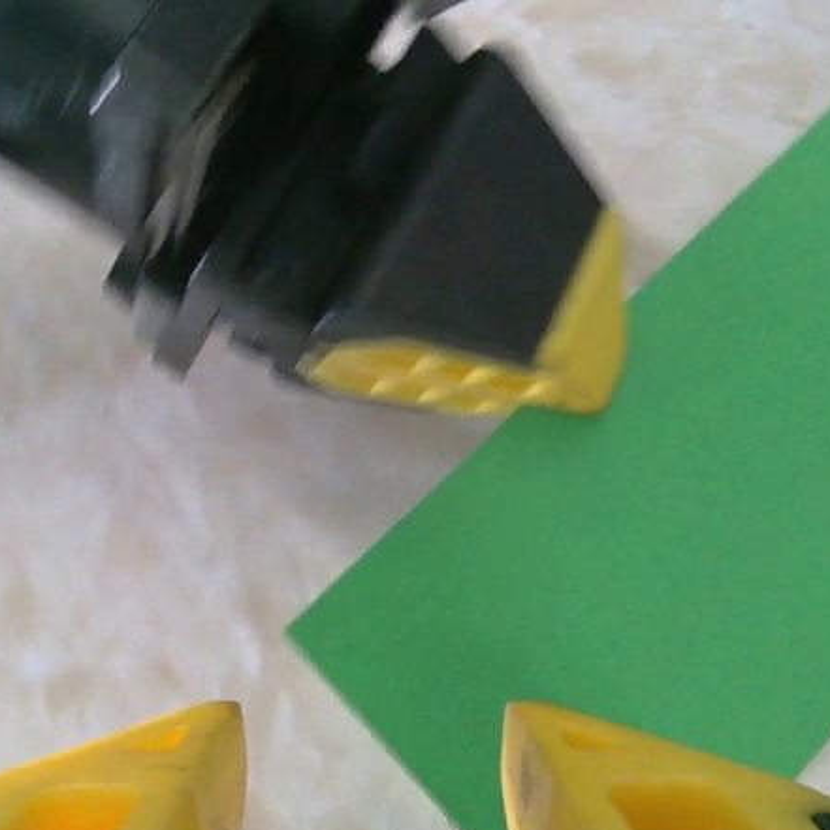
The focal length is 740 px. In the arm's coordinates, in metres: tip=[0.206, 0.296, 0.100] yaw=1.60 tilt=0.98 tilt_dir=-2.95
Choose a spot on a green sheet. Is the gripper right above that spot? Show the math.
Green sheet: pixel (699, 565)
Where the gripper would land: (440, 782)
Gap right in the image ~ 0.055 m
Gap up in the image ~ 0.043 m
Image right, in the arm's axes = (cos(yaw), sin(yaw)) = (cos(1.60), sin(1.60)) = (-0.029, 1.000)
Image up, in the arm's axes = (-sin(yaw), cos(yaw)) = (-1.000, -0.029)
Move = gap right * image right + gap up * image up = 0.055 * (-0.029, 1.000) + 0.043 * (-1.000, -0.029) = (-0.045, 0.054) m
Goal = tip + move = (0.206, 0.296) + (-0.045, 0.054) = (0.161, 0.350) m
Distance to move = sqrt((-0.045)**2 + 0.054**2) = 0.070 m
Lined up (within 0.02 m)? 0.070 >= 0.02, so no
